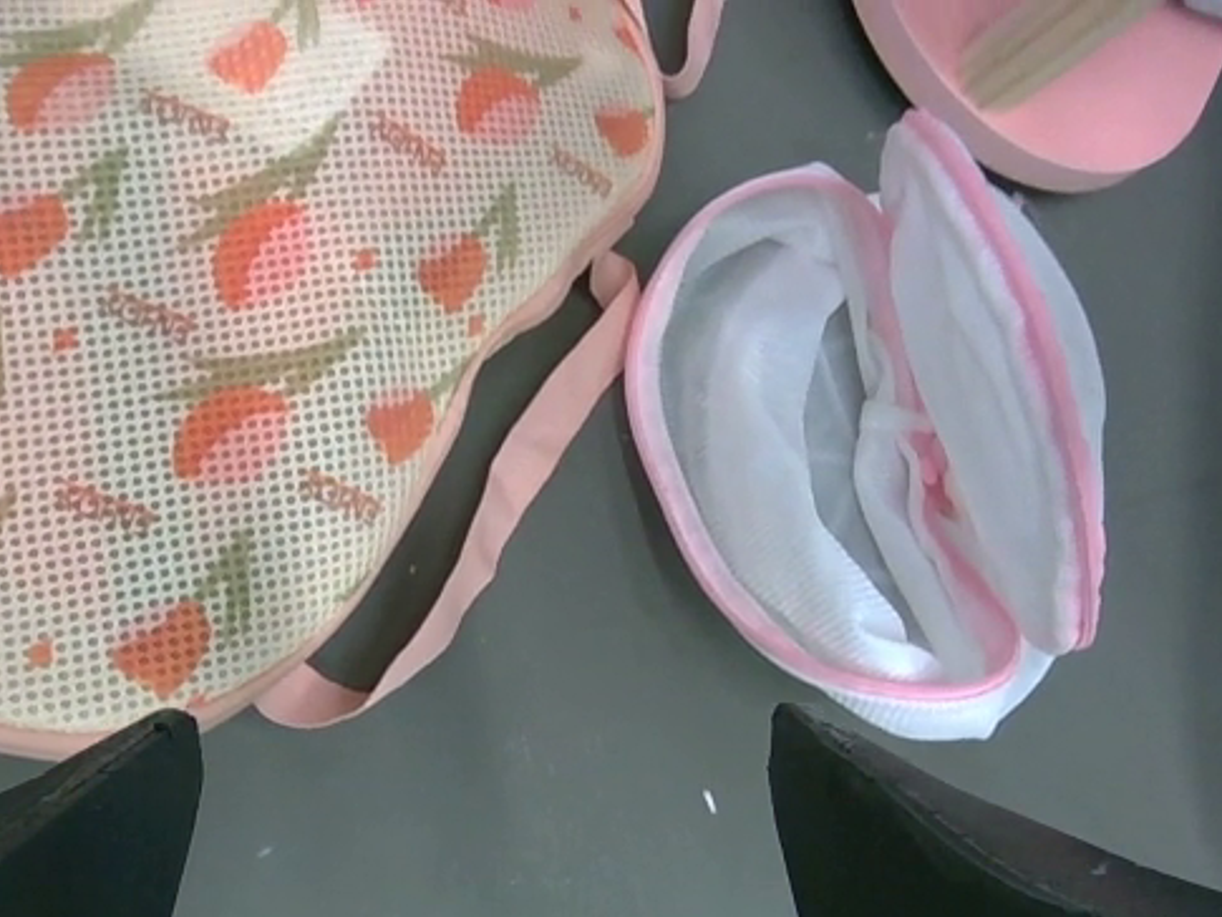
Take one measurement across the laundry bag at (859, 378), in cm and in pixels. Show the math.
Physical size ≈ 18.0 cm
Edge pixels: (773, 178), (1004, 717)
Size in the image = √((1004 − 773)² + (717 − 178)²) = 586 px
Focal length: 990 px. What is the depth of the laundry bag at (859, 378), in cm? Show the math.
Distance = focal length × physical size ÷ size in the image = 990 × 18.0 ÷ 586 = 30.4 cm
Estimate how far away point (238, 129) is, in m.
0.246
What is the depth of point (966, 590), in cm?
29.9
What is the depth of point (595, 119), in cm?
29.2
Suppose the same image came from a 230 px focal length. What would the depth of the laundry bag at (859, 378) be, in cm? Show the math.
Distance = focal length × physical size ÷ size in the image = 230 × 18.0 ÷ 586 = 7.1 cm
